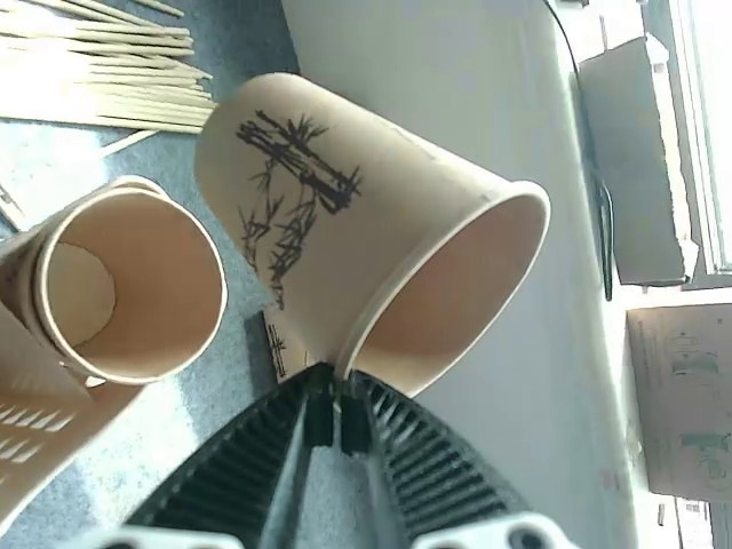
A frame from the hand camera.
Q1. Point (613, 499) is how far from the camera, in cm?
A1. about 49.2 cm

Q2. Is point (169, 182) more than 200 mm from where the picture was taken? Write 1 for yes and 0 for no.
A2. 1

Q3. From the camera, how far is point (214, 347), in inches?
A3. about 16.8 in

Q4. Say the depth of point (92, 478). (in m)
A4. about 0.339 m

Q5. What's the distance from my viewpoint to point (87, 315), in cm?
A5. about 31.4 cm

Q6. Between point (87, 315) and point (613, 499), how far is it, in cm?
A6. about 47.6 cm

